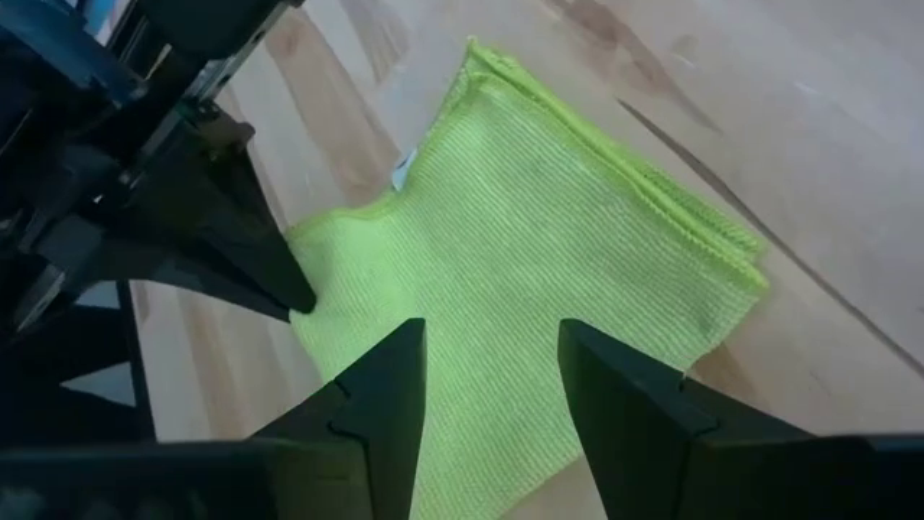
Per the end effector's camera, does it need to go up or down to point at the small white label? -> up
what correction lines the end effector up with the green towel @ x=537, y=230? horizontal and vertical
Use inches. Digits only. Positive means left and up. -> [-0.8, 0.1]
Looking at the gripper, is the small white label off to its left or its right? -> left
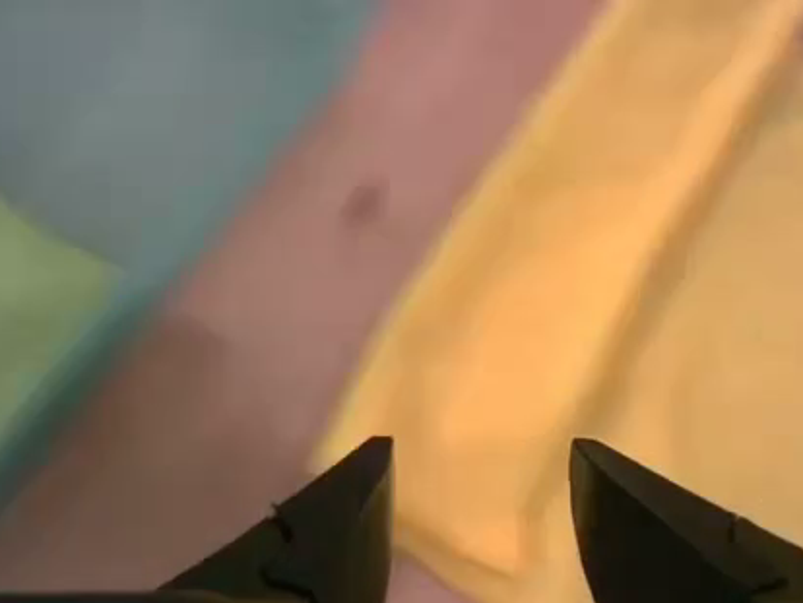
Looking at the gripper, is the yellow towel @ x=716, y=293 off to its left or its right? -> right
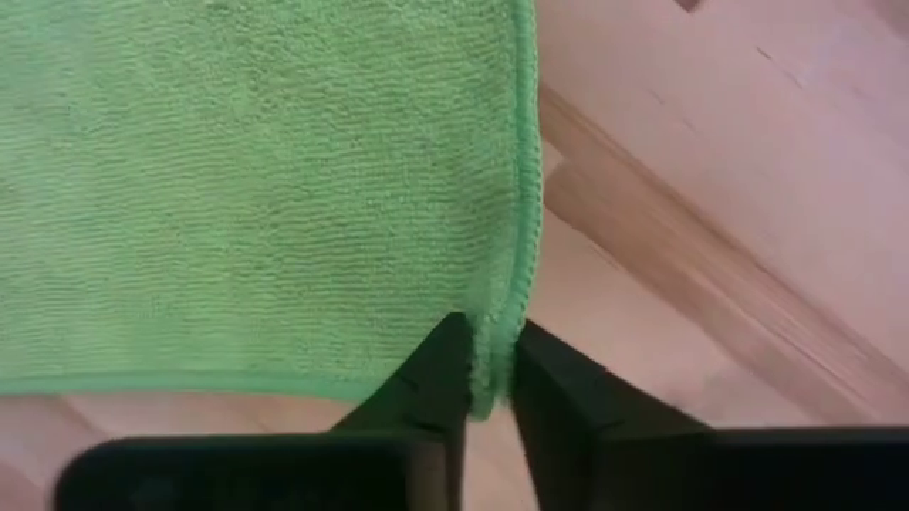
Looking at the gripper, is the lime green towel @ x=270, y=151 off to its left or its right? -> left
